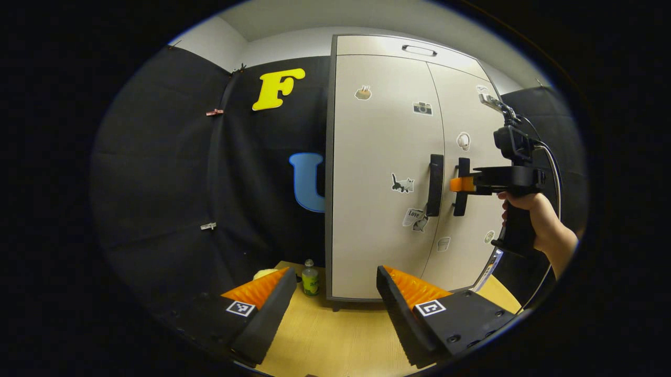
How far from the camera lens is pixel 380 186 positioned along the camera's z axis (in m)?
0.350

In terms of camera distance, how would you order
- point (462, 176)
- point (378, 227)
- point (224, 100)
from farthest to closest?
point (224, 100) → point (378, 227) → point (462, 176)

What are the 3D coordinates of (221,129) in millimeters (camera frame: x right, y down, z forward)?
(-624, -384, 709)

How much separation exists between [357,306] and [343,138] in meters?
0.644

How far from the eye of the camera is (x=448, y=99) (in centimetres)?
28.9

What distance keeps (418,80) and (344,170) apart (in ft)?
1.088

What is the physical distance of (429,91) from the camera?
0.970 feet

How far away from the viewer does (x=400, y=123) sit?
1.057ft

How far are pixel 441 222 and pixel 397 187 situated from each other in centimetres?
15.3

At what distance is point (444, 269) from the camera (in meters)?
0.356

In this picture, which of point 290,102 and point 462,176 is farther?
point 290,102

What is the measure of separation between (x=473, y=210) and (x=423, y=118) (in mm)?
288

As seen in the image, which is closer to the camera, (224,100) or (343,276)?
(343,276)

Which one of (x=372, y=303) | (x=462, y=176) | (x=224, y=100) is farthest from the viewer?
(x=224, y=100)

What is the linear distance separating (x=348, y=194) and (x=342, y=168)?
6.5cm

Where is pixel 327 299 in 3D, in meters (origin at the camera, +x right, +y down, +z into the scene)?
(-0.023, 0.388, 0.426)

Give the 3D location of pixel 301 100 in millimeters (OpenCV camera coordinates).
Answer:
(-167, -516, 714)

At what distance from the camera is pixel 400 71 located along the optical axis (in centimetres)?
29.7

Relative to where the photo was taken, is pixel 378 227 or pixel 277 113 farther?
pixel 277 113

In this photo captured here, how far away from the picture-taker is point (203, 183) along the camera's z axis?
695mm

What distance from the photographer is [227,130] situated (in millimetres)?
727

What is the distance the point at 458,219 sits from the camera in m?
0.329

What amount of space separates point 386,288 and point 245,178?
85.4 cm
